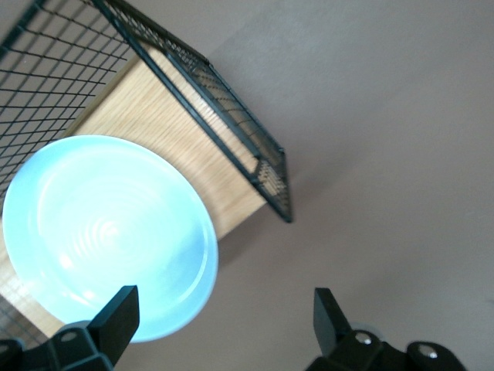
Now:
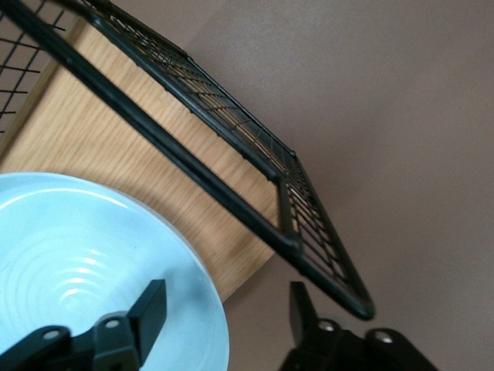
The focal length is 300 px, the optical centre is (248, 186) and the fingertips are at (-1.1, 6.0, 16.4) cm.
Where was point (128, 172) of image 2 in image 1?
[164, 144]
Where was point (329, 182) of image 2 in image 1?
[309, 176]
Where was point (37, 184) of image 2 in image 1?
[103, 144]
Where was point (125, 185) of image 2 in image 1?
[161, 152]
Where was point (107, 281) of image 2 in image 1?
[138, 213]
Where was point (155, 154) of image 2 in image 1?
[184, 135]
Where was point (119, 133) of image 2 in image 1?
[162, 118]
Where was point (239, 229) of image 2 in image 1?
[232, 192]
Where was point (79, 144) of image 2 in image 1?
[134, 121]
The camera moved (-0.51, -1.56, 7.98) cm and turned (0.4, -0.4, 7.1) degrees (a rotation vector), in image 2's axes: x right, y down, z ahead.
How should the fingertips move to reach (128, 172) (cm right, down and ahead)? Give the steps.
Same point in image 1: (164, 144)
Lens distortion: small
Without the rotation = (164, 144) rotated by (-0.4, 0.4, -7.1) degrees = (162, 157)
Shift in x = 162 - 128 = 34 px
Pixels from centre = 162 - 248 = -86 px
Depth = (focal length * move right - pixels from centre * move ahead) / shift = (300 * (-0.51) - (-86) * 7.98) / 34 = (-153 - (-686.28)) / 34 = 533.28 / 34 = 15.7 cm
Right of the camera = (x - centre x) * depth / focal length = (128 - 248) * 15.7 / 300 = -6.3 cm
Down from the camera = (y - centre y) * depth / focal length = (172 - 186) * 15.7 / 300 = -0.7 cm
Offset = (right, down, depth) - fingertips = (-6.3, -0.7, 15.7) - (-1.1, 6.0, 16.4) = (-5.2, -6.7, -0.7) cm
Would the fingertips close on that exact spot? no
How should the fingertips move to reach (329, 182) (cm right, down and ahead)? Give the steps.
Same point in image 1: (309, 176)
Lens distortion: small, but the point shifts too little to triangulate reliably
Depth: about 31.5 cm
Right of the camera = (x - centre x) * depth / focal length = (329 - 248) * 31.5 / 300 = 8.5 cm
Down from the camera = (y - centre y) * depth / focal length = (182 - 186) * 31.5 / 300 = -0.4 cm
Offset = (right, down, depth) - fingertips = (8.5, -0.4, 31.5) - (-1.1, 6.0, 16.4) = (9.6, -6.4, 15.1) cm
Would the fingertips close on that exact spot? no
